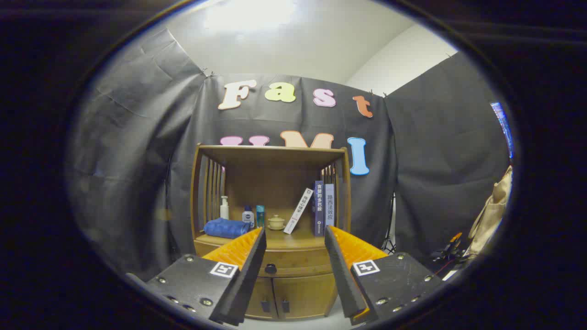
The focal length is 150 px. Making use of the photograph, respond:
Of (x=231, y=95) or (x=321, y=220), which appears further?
(x=231, y=95)

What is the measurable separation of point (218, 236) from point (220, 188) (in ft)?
1.066

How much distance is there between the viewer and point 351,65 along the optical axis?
161.0 cm

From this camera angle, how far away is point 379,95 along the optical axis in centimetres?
131.4

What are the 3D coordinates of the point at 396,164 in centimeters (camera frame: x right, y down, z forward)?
(85.0, -6.3, 108.2)

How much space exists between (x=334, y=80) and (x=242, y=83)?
156.7 cm

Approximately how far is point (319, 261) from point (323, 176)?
0.523 metres

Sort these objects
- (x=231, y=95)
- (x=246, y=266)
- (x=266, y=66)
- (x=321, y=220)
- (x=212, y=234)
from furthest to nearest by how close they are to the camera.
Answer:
1. (x=266, y=66)
2. (x=231, y=95)
3. (x=321, y=220)
4. (x=212, y=234)
5. (x=246, y=266)

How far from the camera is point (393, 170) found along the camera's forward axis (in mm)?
1065

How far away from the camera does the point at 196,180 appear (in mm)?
447

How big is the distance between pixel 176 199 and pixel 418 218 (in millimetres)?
1635

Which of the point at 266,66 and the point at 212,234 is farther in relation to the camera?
the point at 266,66

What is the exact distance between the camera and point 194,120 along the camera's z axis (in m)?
0.800

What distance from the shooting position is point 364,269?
0.060 meters

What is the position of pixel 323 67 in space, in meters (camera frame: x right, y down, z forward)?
(0.398, -1.750, 1.671)

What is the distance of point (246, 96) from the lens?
3.224 feet

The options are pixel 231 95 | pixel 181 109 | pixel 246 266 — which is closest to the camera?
pixel 246 266

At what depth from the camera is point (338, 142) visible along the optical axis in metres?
1.018

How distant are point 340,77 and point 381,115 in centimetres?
128.1

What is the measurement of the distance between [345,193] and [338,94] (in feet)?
3.661

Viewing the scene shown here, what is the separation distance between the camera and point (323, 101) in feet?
3.584

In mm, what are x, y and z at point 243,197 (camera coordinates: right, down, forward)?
(-286, 161, 762)

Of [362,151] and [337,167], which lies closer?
[337,167]
